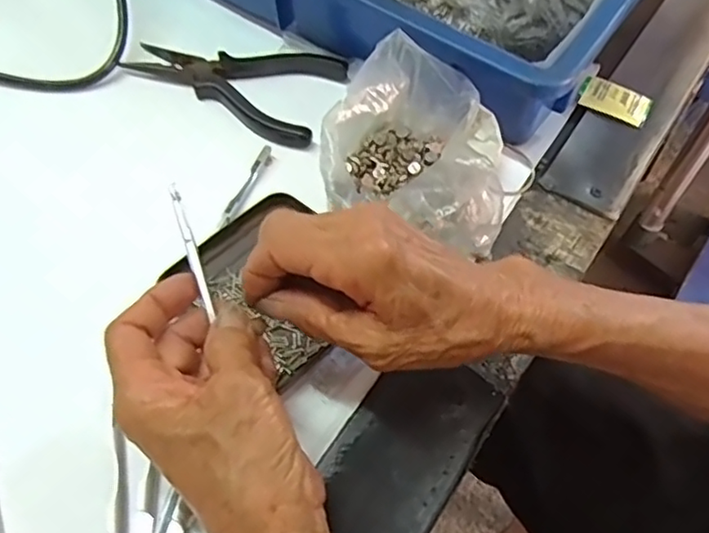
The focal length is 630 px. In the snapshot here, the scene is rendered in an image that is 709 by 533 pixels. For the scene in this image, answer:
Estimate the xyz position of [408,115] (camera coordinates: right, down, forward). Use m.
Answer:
(0.035, -0.097, 0.404)

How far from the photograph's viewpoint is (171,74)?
1.469ft

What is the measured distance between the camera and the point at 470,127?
0.379 metres

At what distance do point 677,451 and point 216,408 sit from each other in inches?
10.94

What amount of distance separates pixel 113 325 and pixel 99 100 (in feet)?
0.837

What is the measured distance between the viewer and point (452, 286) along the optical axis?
25.3cm

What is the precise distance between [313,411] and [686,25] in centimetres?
43.4

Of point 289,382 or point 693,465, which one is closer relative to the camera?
point 289,382

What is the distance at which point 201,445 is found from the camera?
0.217 m

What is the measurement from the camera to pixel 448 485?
0.908ft

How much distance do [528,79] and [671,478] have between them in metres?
0.241

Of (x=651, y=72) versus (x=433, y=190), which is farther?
(x=651, y=72)

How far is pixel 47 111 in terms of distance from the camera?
17.52 inches

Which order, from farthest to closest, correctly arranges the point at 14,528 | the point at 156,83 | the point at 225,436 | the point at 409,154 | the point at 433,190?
1. the point at 156,83
2. the point at 409,154
3. the point at 433,190
4. the point at 14,528
5. the point at 225,436

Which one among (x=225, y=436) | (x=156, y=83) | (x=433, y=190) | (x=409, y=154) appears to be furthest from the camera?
(x=156, y=83)

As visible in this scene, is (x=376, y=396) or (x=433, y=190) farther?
(x=433, y=190)

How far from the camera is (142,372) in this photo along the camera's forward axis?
23.7cm

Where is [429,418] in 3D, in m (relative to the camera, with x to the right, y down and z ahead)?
(0.035, 0.072, 0.297)

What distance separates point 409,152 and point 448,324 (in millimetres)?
171

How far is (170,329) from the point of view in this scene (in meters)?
0.274

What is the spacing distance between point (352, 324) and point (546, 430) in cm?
17.3

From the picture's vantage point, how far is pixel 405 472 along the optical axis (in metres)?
0.280

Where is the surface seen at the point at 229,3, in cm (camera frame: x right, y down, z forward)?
(-10.2, -21.4, 51.1)
